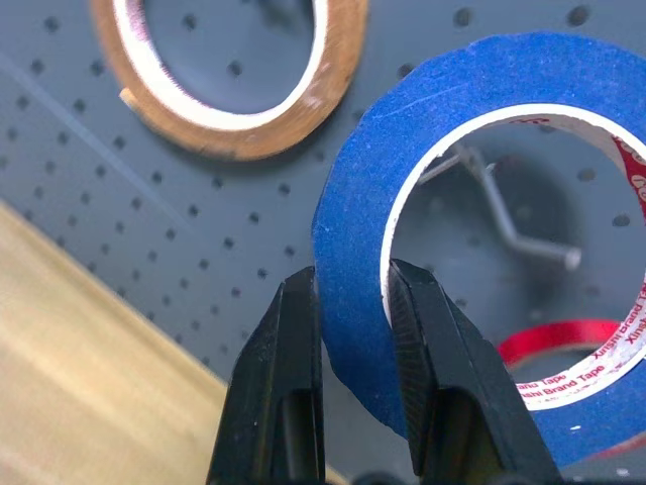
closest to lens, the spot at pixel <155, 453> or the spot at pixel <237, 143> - The spot at pixel <237, 143>.
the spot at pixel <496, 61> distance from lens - 9.6 cm.
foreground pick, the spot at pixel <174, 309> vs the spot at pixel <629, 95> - The spot at pixel <629, 95>.
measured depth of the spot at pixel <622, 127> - 9.6 cm.
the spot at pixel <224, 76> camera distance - 17.3 cm.
